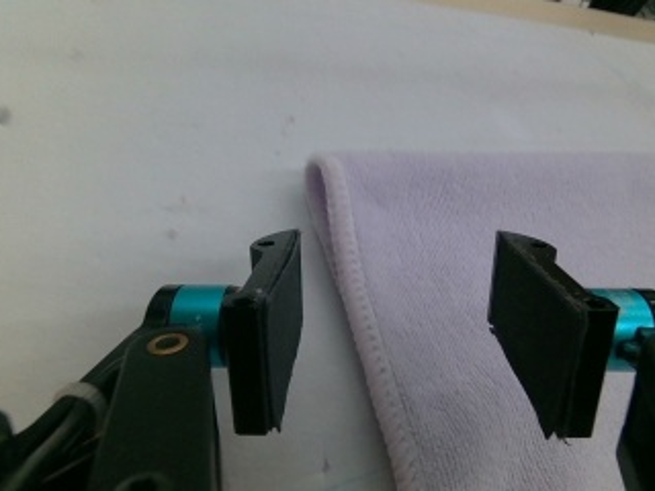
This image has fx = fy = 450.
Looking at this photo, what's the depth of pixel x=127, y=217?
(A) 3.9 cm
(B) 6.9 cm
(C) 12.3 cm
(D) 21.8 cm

C

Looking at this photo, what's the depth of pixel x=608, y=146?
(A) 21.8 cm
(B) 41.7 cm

A

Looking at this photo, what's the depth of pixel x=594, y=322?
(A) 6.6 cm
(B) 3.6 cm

A

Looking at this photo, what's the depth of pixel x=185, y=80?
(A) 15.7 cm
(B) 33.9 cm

A

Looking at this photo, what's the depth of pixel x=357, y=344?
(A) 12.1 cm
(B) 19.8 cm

A

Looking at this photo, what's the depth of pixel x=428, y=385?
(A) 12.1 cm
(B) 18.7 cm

A

